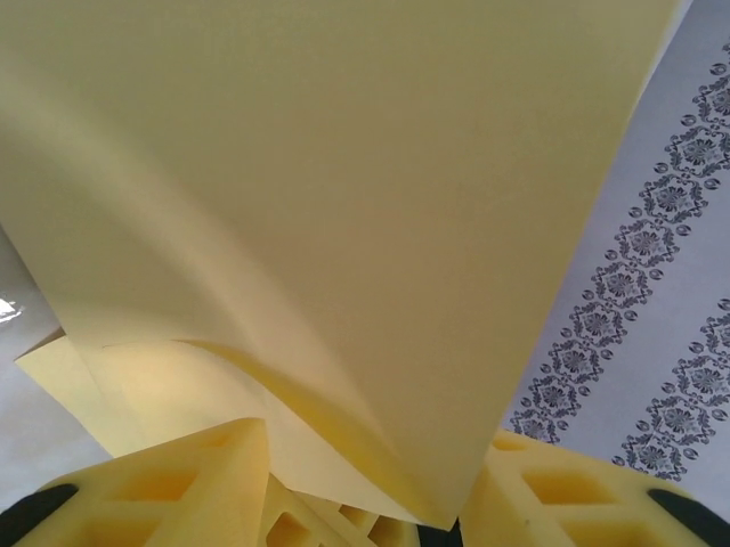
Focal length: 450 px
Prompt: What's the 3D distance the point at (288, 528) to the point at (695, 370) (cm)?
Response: 60.8 centimetres

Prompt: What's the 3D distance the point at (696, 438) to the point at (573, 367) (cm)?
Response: 15.6 centimetres

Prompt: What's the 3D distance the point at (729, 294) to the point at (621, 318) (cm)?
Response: 11.5 centimetres

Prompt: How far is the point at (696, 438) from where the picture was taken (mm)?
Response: 544 millimetres

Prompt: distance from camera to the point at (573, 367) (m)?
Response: 0.613 metres

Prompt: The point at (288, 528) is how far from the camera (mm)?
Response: 112 millimetres

